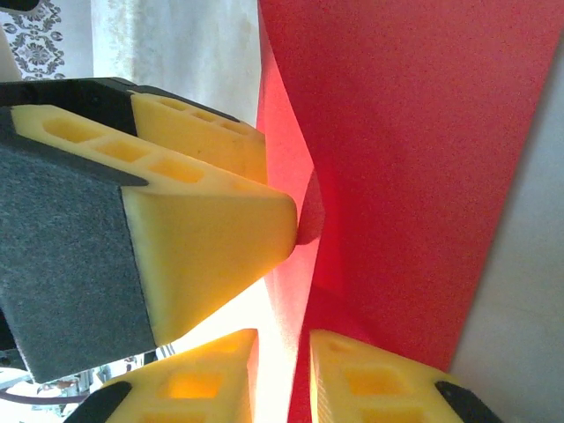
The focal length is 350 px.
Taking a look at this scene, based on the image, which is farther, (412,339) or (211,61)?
(211,61)

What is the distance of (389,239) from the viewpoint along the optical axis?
9.0 cm

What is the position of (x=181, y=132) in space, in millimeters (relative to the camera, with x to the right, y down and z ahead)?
(-34, -28, 116)

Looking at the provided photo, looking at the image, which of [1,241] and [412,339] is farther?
[412,339]

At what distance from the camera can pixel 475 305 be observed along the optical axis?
0.074m

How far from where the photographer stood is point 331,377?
66mm

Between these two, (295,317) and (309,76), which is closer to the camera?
(309,76)

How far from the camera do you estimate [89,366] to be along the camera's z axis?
2.95 inches

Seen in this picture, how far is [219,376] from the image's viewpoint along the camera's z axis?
0.069 meters

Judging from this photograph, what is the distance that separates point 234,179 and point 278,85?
0.054 metres

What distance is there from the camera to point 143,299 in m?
0.067

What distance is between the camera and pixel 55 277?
0.217 ft

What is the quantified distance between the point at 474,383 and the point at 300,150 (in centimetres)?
7.7

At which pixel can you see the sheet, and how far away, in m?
(423, 132), 0.080 m

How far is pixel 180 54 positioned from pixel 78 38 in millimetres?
442

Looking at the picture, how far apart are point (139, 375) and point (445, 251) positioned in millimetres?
70

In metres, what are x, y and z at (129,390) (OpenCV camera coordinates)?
(-0.028, 0.032, 0.062)

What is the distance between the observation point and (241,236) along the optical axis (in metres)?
0.075
